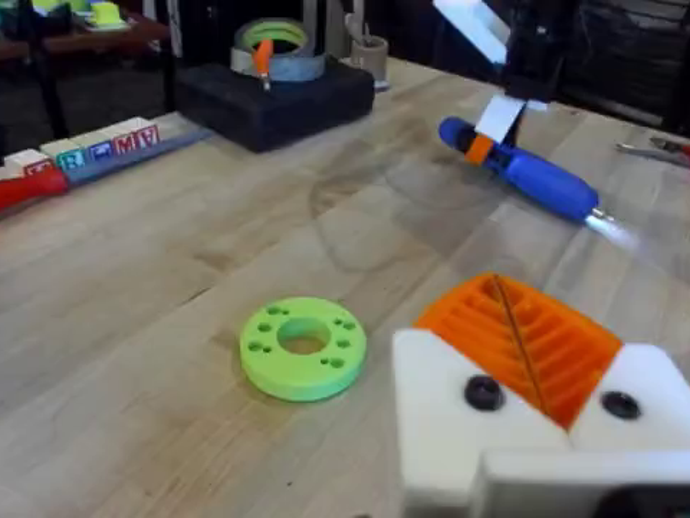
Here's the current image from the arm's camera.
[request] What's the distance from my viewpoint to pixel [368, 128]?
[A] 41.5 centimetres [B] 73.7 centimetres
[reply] [B] 73.7 centimetres
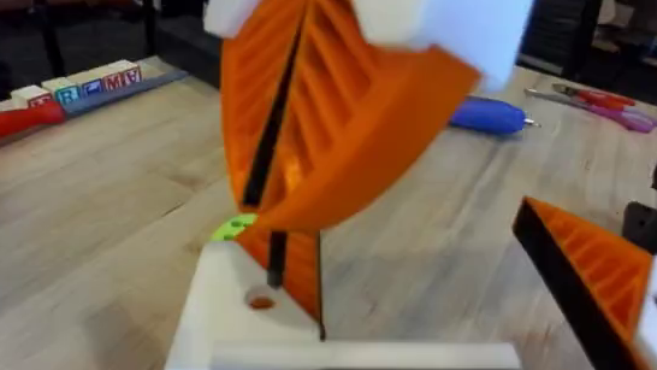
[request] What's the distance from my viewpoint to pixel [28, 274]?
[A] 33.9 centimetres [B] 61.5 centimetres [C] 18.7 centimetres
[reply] [A] 33.9 centimetres
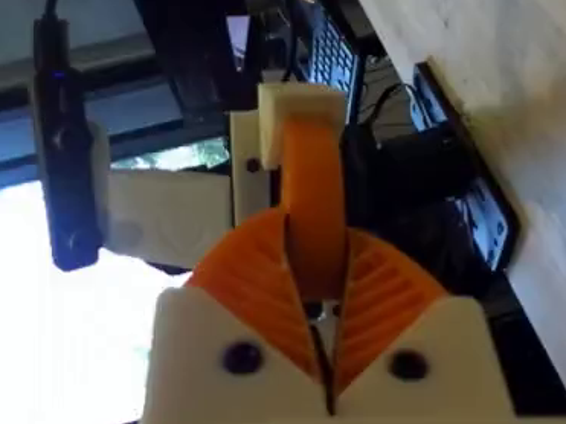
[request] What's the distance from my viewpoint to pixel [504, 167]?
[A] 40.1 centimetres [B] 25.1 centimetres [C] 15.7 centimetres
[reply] [A] 40.1 centimetres
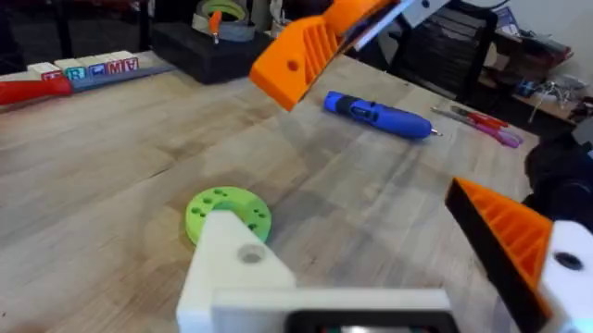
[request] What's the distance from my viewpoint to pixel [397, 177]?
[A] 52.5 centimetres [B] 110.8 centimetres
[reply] [A] 52.5 centimetres
